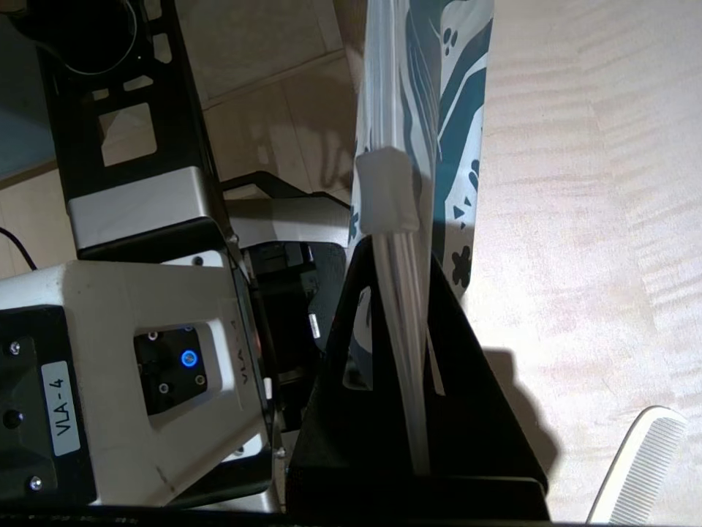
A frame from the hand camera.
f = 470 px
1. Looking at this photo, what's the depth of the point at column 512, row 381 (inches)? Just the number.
10.7
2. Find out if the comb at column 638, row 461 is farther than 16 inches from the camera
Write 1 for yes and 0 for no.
0
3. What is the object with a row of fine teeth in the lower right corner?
It is a pale, off-white comb.
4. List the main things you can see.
Zip bag, black gripper, robot parts, comb, pale wooden table
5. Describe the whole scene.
A black gripper holds a patterned plastic bag with a slider zip beside a pale wood-grain table. White and black robot hardware with a label and a small glowing blue light fills the left side, with a tiled floor behind it. A light-coloured comb lies on the table at the lower right.
